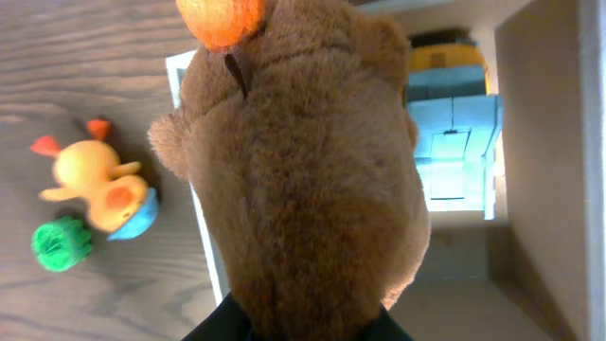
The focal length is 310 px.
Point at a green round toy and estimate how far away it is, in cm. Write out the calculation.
Position in the image: (62, 245)
Edge pixels: (51, 222), (74, 264)
Apparent size = sqrt((74 - 51)^2 + (264 - 222)^2) = 48 px
Physical size ≈ 4.8 cm
Depth = focal length * physical size / apparent size = 310 * 4.8 / 48 = 31.0 cm
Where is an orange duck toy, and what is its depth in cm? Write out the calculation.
Position in the image: (98, 180)
Edge pixels: (66, 148), (132, 237)
Apparent size = sqrt((132 - 66)^2 + (237 - 148)^2) = 111 px
Physical size ≈ 9.4 cm
Depth = focal length * physical size / apparent size = 310 * 9.4 / 111 = 26.3 cm
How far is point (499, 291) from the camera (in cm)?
22.2
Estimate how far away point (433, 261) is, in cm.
24.1
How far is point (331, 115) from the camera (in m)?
0.070
